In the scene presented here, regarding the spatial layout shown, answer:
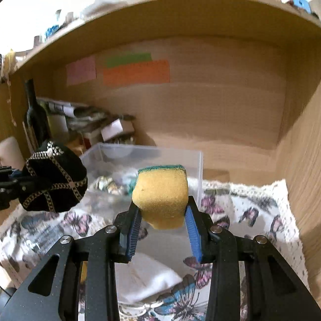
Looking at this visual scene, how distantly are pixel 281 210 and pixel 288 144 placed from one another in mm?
160

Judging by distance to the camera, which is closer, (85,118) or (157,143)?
(85,118)

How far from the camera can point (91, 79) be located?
0.41 metres

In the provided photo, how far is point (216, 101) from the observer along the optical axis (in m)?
0.35

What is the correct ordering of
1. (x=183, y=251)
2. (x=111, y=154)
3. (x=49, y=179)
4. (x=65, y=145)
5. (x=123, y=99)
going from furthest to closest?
(x=123, y=99) → (x=111, y=154) → (x=65, y=145) → (x=183, y=251) → (x=49, y=179)

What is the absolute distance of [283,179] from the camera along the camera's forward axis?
25.4cm

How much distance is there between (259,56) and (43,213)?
24.40 inches

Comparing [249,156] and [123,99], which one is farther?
[123,99]

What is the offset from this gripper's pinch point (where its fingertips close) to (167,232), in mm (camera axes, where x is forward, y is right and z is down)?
(99, 9, 77)

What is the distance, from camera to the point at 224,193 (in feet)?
0.95

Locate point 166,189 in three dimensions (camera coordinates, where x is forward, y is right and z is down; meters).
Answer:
(0.112, 0.004, 0.022)

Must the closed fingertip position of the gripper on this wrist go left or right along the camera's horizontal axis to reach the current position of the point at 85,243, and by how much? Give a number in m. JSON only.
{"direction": "left", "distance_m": 0.042}

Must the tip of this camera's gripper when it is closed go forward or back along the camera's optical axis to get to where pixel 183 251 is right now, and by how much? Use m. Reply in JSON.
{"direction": "forward", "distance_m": 0.066}

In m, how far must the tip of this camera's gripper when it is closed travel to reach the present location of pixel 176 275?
0.10

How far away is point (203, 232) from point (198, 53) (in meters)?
0.38

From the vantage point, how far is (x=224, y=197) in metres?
0.28

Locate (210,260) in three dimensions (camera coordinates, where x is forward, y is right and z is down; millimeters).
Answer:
(59, 24, 48)

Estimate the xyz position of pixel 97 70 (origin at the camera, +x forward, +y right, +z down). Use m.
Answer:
(0.390, -0.199, -0.282)

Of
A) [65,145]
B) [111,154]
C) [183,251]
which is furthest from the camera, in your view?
[111,154]

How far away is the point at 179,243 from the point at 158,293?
0.281 feet

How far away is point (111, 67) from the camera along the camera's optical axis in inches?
14.79

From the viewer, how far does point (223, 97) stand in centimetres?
33.9

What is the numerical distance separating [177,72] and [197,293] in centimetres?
44.2

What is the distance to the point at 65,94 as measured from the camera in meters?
0.46

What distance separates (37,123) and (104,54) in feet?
0.90

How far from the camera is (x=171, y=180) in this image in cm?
11.6

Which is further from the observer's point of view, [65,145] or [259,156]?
[259,156]
